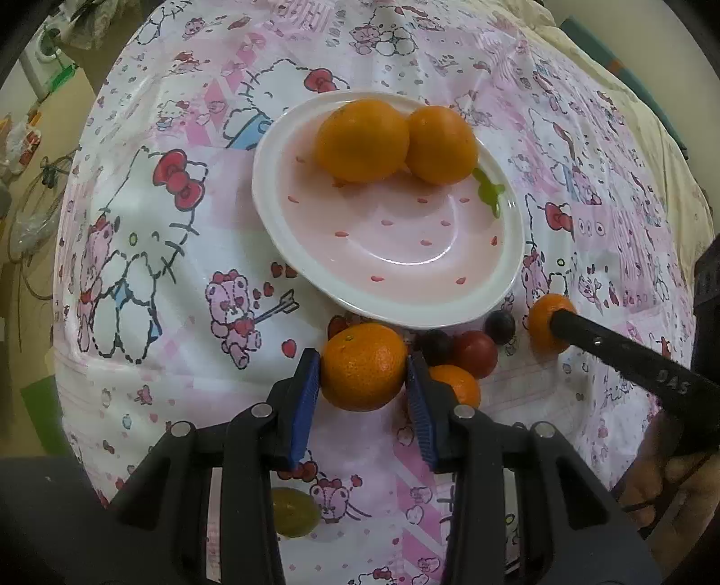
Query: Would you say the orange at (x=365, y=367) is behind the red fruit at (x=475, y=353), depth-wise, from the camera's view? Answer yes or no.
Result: No
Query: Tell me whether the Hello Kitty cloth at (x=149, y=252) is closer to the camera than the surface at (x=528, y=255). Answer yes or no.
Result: Yes
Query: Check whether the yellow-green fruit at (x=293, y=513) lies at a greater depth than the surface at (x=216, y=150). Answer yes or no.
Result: No
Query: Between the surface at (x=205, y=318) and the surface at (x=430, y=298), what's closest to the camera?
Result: The surface at (x=205, y=318)
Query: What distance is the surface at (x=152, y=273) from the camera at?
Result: Around 4.8 in
